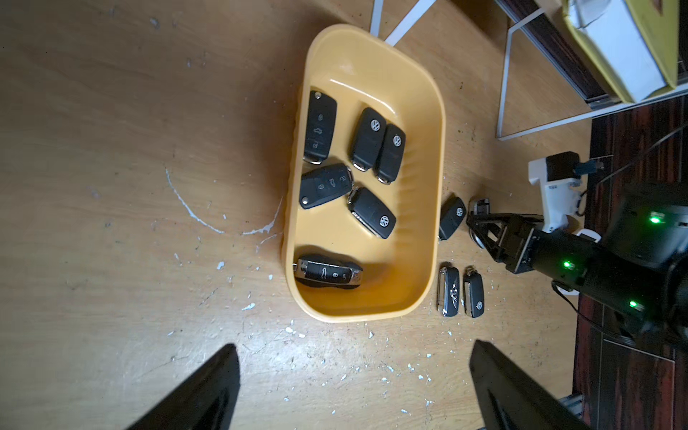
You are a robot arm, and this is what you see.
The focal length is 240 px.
Does the hand's line of travel pass the black car key @ <369, 209> at a distance of 1.8 cm or less? Answer yes or no. Answer: No.
Can you tell how far the black car key @ <369, 209> is from the camera? Answer: 28.2 cm.
